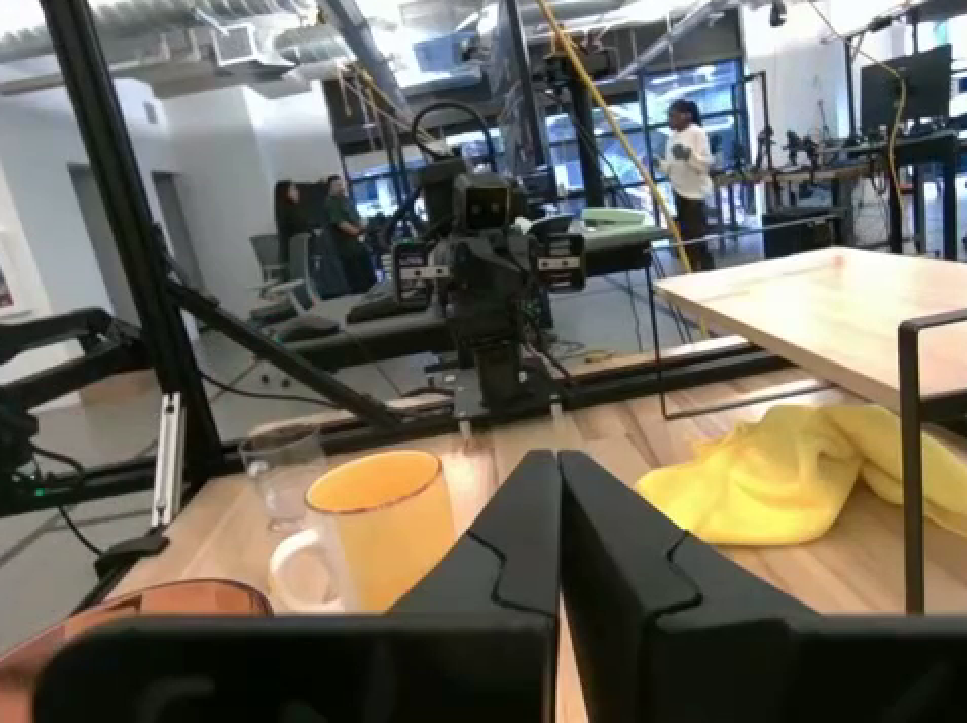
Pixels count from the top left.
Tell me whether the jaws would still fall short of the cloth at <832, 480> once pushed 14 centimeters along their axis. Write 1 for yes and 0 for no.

1

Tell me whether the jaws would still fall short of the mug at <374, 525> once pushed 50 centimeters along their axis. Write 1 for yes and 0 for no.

0

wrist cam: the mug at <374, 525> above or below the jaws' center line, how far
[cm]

down by 16.3

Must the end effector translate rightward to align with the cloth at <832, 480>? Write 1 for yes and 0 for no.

1

